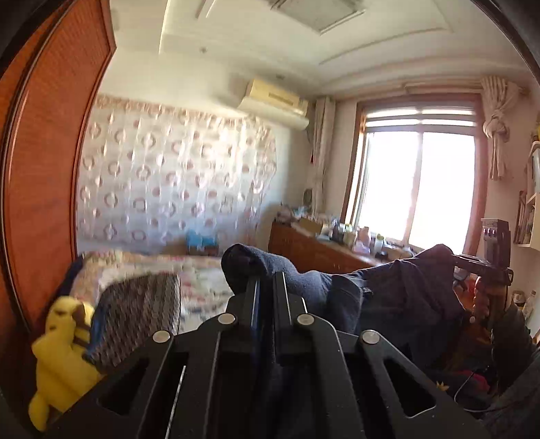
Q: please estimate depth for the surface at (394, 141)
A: 1744 mm
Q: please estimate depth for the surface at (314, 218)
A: 2178 mm
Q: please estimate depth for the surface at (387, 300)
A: 185 mm
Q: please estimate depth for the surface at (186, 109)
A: 1780 mm
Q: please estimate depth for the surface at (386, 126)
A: 1760 mm
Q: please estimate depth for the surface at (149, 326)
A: 306 mm
